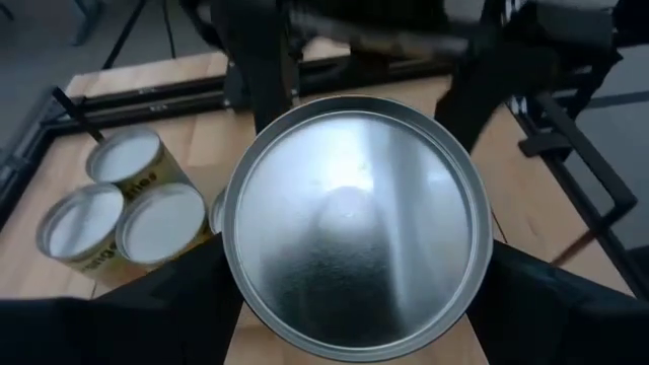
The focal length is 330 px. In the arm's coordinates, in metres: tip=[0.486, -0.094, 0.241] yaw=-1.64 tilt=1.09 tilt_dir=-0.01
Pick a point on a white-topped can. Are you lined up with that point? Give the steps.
White-topped can: pixel (75, 232)
Spot straight below the gripper: (356, 242)
Offset right in the picture ≈ -0.211 m
Offset up in the picture ≈ 0.078 m
Picture right, in the arm's axes = (cos(yaw), sin(yaw)) = (cos(-1.64), sin(-1.64)) = (-0.069, -0.998)
Picture up, in the arm's axes = (-sin(yaw), cos(yaw)) = (0.998, -0.069)
Move = offset right * picture right + offset up * picture up = -0.211 * (-0.069, -0.998) + 0.078 * (0.998, -0.069) = (0.092, 0.205) m
Goal = tip + move = (0.486, -0.094) + (0.092, 0.205) = (0.578, 0.111) m
Distance to move = sqrt(0.092^2 + 0.205^2) = 0.225 m
Lined up (within 0.02 m)? 0.225 >= 0.02, so no
